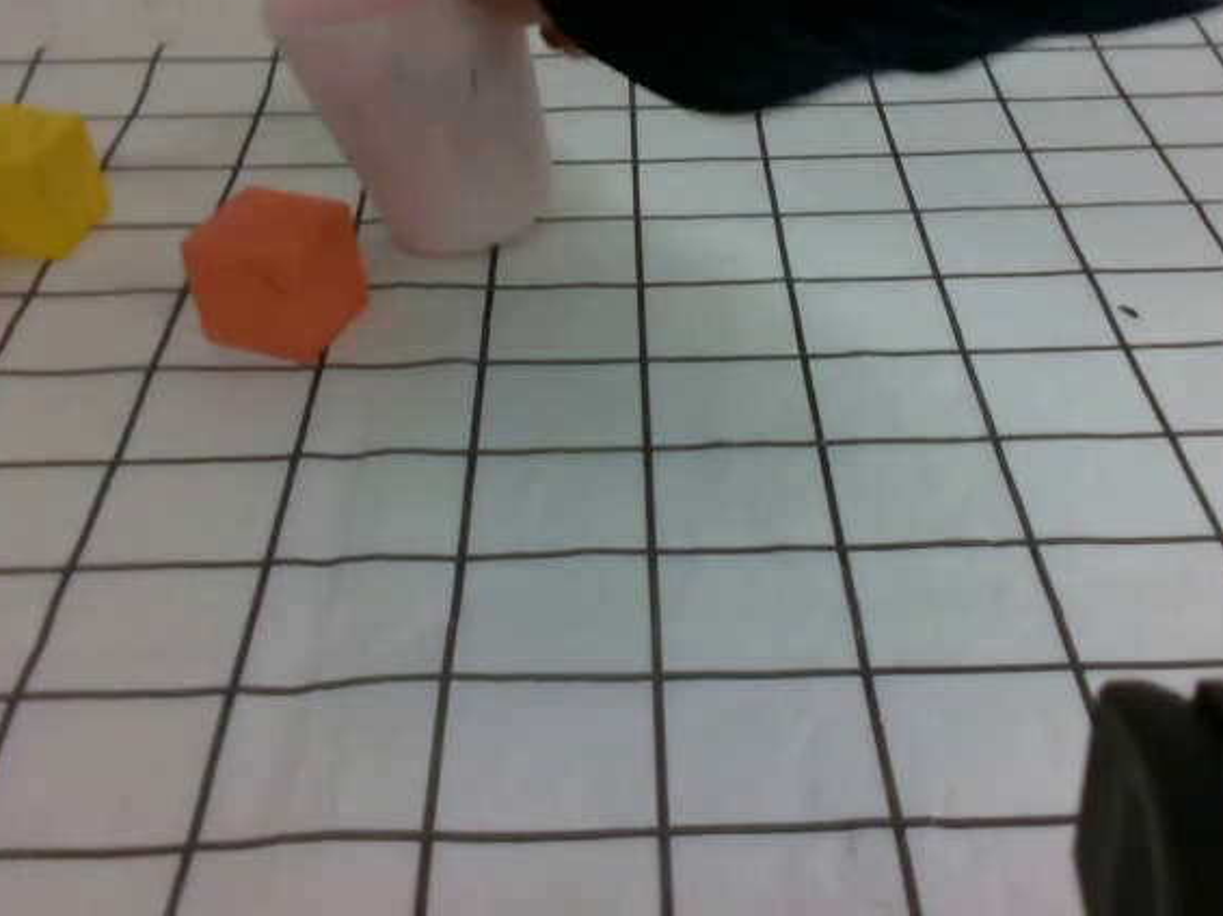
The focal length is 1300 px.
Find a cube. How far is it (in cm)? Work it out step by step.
Location: (275, 277)
Opposite edges: (184, 258), (365, 289)
Apparent size = sqrt((365 - 184)**2 + (289 - 258)**2) = 184 px
Real size ~ 4.5 cm
Distance from the camera = focal length * real size / apparent size = 1300 * 4.5 / 184 = 31.8 cm
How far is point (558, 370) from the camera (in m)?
0.330
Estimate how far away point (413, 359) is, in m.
0.333
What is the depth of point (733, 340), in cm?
34.0
